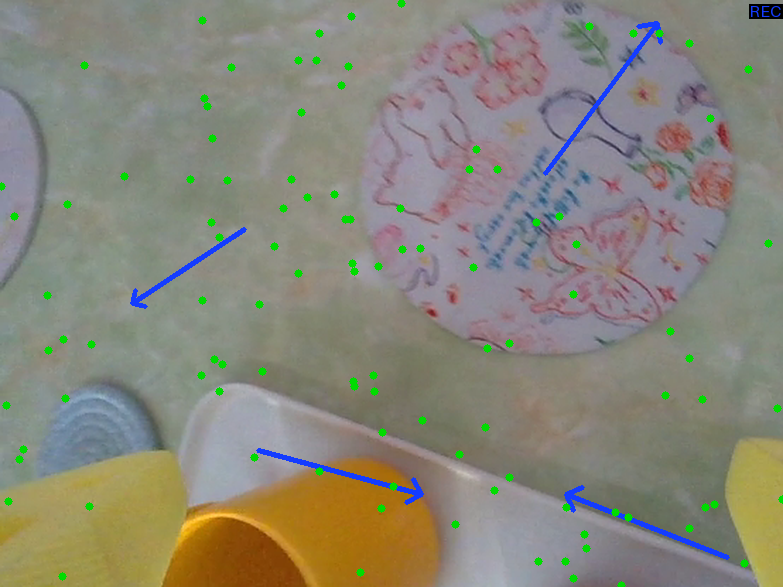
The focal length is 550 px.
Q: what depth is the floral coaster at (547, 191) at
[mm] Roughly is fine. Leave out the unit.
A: 262
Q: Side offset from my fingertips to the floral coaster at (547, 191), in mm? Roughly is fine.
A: right 47
